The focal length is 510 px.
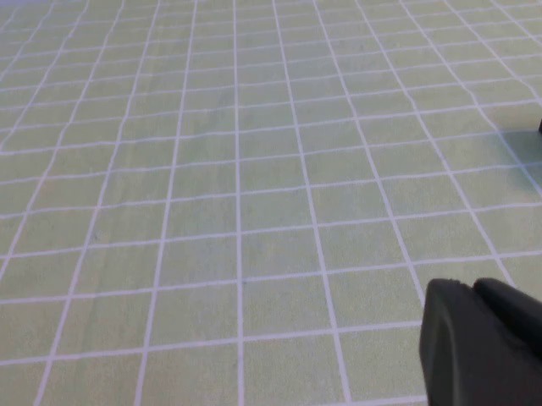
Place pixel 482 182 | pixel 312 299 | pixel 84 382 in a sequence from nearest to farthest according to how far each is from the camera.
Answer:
1. pixel 84 382
2. pixel 312 299
3. pixel 482 182

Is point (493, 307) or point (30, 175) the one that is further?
point (30, 175)

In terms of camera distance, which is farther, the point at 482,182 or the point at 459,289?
the point at 482,182

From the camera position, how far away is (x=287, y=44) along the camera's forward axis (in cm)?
51.9

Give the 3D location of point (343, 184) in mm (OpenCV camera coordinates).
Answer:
(50, -17, 339)

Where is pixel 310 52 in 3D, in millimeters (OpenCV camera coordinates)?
(42, -155, 501)

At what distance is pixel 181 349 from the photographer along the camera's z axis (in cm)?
24.8

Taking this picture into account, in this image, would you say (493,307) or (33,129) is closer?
(493,307)

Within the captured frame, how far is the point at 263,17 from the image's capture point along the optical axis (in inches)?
22.79

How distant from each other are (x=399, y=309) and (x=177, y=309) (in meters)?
0.113

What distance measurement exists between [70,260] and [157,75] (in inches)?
9.49

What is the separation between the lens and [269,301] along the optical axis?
26.7 cm

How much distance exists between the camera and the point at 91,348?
0.831 feet

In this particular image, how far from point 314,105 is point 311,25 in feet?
0.556

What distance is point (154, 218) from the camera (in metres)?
0.327

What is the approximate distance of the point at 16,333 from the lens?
0.264m

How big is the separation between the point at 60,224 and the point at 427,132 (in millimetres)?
263

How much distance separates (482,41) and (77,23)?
1.449ft

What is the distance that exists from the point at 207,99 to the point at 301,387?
287mm

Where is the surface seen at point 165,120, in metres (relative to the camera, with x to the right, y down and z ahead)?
(-0.084, -0.074, 0.421)

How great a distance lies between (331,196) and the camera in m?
0.330

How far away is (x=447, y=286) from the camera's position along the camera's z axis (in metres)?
0.107

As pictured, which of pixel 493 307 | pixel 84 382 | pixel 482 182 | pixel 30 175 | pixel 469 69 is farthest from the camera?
pixel 469 69
